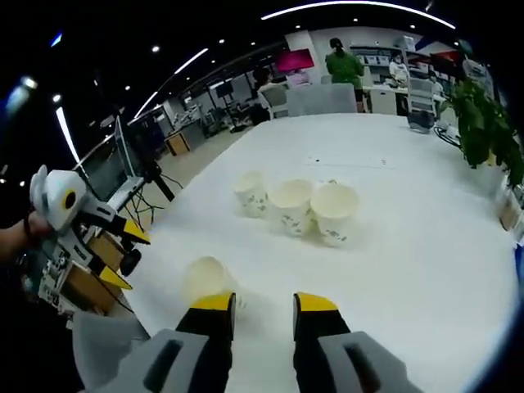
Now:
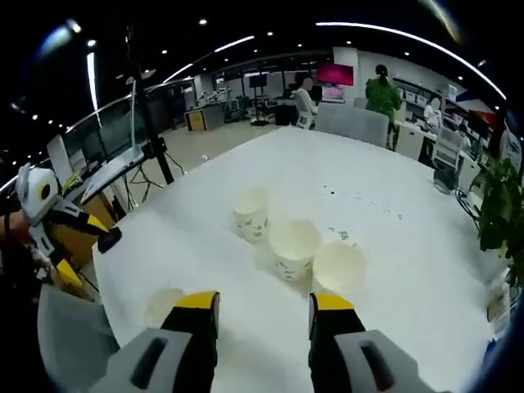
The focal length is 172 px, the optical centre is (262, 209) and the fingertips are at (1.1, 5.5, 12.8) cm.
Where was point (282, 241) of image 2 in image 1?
[283, 199]
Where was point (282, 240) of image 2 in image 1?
[282, 198]
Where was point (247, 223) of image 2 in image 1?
[250, 200]
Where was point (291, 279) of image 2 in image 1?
[300, 233]
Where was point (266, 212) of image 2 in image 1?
[264, 187]
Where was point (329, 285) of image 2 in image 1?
[329, 214]
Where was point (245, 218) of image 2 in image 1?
[247, 195]
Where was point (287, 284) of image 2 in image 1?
[298, 239]
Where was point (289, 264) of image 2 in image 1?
[293, 214]
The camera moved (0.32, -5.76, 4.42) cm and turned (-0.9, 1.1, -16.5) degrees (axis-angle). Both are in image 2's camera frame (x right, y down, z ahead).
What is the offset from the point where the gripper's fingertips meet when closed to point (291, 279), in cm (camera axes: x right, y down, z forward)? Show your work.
Same point in image 1: (300, 233)
Lens distortion: too large to triangulate
Estimated depth ≈ 25.9 cm
Right of the camera ≈ 4.5 cm
Down from the camera ≈ 11.3 cm
Offset = (right, down, depth) − fingertips = (4.5, 11.3, 25.9) − (1.1, 5.5, 12.8) = (3.4, 5.8, 13.1) cm
Between the fingers? no
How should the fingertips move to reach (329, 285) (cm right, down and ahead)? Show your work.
Same point in image 1: (329, 214)
Lens distortion: too large to triangulate
Estimated depth ≈ 17.2 cm
Right of the camera ≈ 7.6 cm
Down from the camera ≈ 8.6 cm
Offset = (right, down, depth) − fingertips = (7.6, 8.6, 17.2) − (1.1, 5.5, 12.8) = (6.5, 3.1, 4.4) cm
Between the fingers? no
